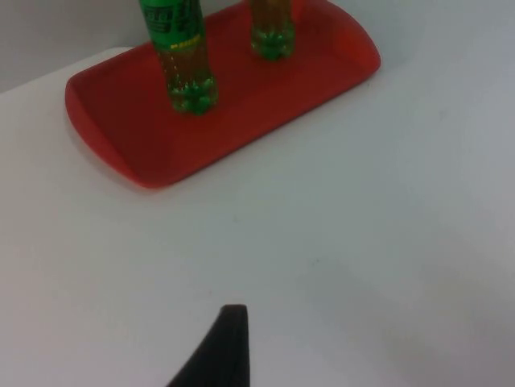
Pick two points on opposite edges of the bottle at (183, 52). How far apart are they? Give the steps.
True size ≈ 5.4 cm
Endpoints: (160, 60), (206, 46)
Apparent size = √((206 - 160)² + (60 - 46)²) = 48 px
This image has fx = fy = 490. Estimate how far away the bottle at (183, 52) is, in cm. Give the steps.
Depth = focal length · true size / apparent size = 490 · 5.4 / 48 = 55.1 cm
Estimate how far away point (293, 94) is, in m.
0.617
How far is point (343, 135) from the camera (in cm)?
56.9
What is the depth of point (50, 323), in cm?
44.8
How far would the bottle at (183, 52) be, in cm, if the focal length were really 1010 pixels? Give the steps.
Depth = focal length · true size / apparent size = 1010 · 5.4 / 48 = 113.6 cm
